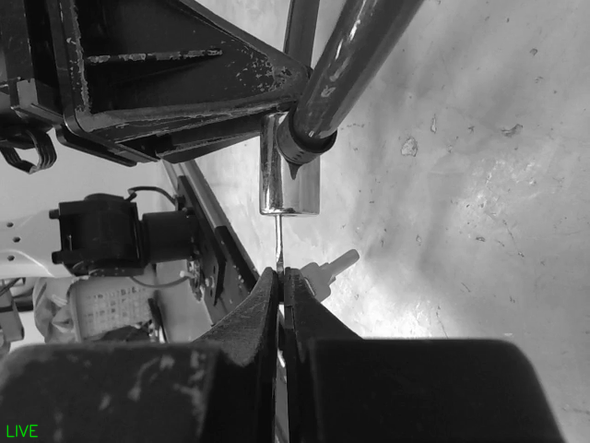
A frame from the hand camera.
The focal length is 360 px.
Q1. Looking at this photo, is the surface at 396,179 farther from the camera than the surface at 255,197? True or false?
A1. false

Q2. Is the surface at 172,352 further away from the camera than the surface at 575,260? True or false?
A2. false

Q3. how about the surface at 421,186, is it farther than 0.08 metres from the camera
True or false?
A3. true

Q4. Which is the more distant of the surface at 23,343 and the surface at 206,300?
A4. the surface at 23,343

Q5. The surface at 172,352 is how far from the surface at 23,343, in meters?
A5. about 1.076 metres

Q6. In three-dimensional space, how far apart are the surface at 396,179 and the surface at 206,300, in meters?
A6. about 0.351 metres

